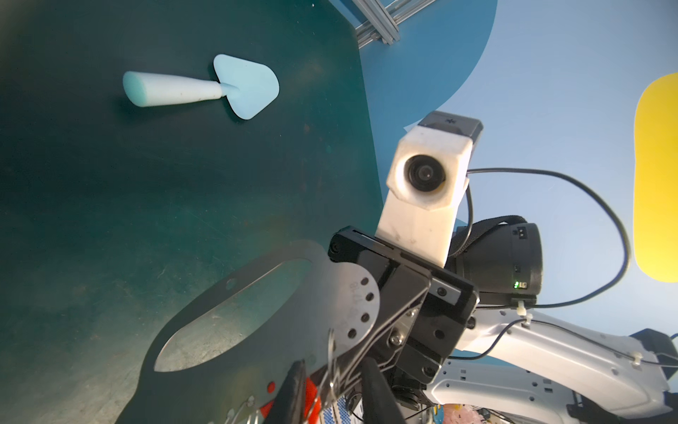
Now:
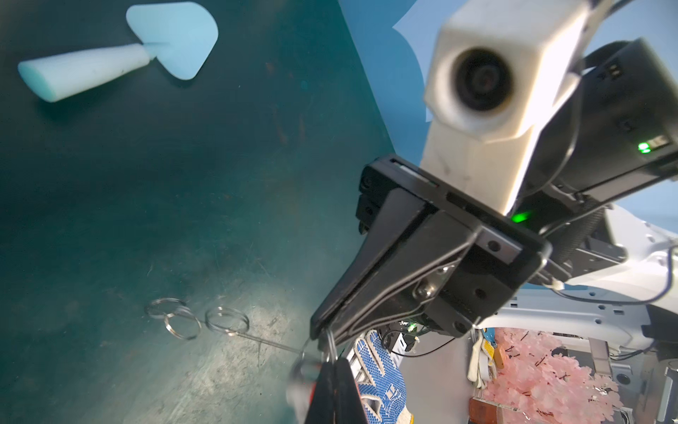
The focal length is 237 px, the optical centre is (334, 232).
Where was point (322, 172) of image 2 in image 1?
[327, 223]
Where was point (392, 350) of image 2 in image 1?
[353, 412]
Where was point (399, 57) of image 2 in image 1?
hidden
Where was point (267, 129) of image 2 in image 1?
[292, 175]
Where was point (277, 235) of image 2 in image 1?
[277, 270]
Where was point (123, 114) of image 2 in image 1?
[185, 130]
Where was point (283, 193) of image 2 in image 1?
[291, 233]
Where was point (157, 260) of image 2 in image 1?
[170, 264]
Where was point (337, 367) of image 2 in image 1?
on the gripper
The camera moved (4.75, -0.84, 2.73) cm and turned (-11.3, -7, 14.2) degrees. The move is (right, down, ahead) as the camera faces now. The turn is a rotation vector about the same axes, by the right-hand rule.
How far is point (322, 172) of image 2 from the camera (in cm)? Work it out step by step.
Same point in image 1: (327, 223)
Lens distortion: small
With the camera's turn undone = (327, 223) rotated by (11.3, 7, -14.2) degrees = (348, 174)
Parallax in x = 348 - 322 = 26 px
Pixels from centre = 348 - 334 = 14 px
Depth = (focal length · move right - pixels from centre · move ahead) / parallax = (237 · 4.75 - 14 · 2.73) / 26 = (1125.75 - 38.22) / 26 = 1087.53 / 26 = 41.8 cm
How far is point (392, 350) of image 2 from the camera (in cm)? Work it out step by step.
Same point in image 1: (353, 412)
Lens distortion: small, but non-square pixels can throw off triangulation
Depth by eye ≈ 45.3 cm
